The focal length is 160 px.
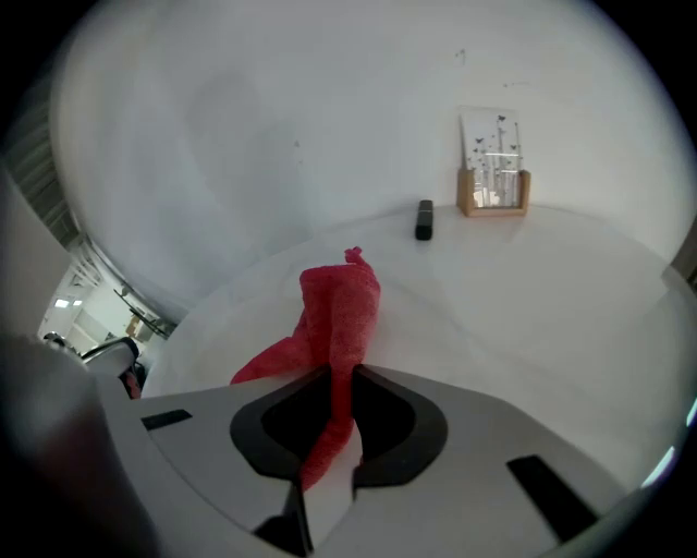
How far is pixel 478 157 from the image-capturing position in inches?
5.75

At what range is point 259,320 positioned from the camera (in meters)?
0.20

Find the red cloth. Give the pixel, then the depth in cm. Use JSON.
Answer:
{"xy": [340, 305], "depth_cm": 11.5}

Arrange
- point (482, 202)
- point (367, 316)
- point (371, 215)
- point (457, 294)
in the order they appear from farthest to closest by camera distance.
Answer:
point (371, 215)
point (482, 202)
point (457, 294)
point (367, 316)

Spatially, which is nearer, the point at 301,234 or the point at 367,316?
the point at 367,316

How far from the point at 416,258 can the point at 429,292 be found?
0.168 feet

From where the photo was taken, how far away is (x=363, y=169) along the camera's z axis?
0.664ft

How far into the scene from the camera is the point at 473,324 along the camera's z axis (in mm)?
118

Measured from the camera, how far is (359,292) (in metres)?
0.12

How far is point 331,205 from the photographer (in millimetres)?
253

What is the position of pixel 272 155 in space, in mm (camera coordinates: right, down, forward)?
(-115, -191, 200)

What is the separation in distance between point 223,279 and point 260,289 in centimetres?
32.7

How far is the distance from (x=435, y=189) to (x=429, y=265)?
120 millimetres

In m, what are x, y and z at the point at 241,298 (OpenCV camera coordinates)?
(-0.180, 0.028, 0.247)

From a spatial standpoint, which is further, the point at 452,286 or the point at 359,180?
the point at 359,180

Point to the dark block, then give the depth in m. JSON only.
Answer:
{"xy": [424, 219], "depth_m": 0.193}

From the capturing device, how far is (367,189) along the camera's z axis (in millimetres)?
223

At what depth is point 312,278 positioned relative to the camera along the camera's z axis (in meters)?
0.12

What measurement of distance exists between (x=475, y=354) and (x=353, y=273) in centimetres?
11.6
